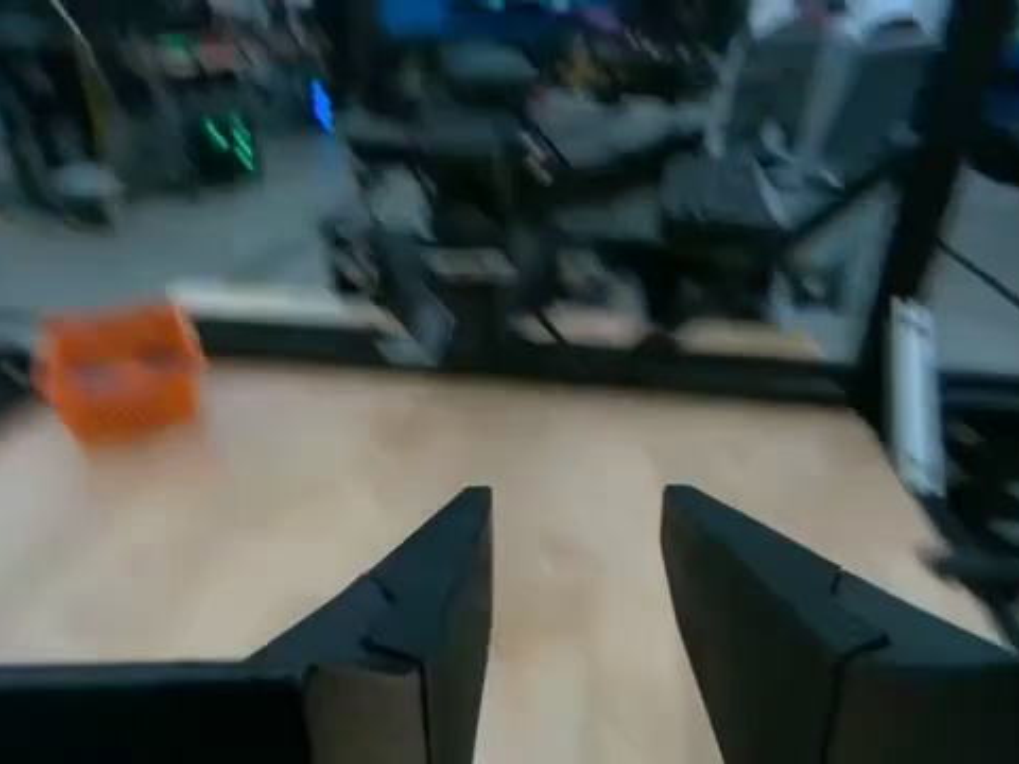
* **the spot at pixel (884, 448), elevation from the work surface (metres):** 0.000
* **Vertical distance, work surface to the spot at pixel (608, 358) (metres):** 0.019
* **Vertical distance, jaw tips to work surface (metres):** 0.246
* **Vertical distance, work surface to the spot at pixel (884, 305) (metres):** 0.099
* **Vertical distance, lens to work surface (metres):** 0.317
